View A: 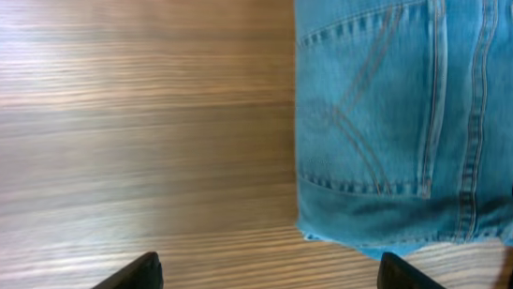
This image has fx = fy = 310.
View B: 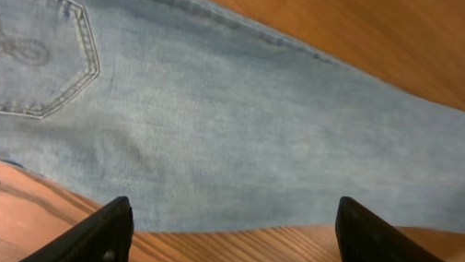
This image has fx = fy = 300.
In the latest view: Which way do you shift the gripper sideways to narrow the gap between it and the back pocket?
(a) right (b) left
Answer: (b) left
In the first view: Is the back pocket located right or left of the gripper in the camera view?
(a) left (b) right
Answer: (b) right
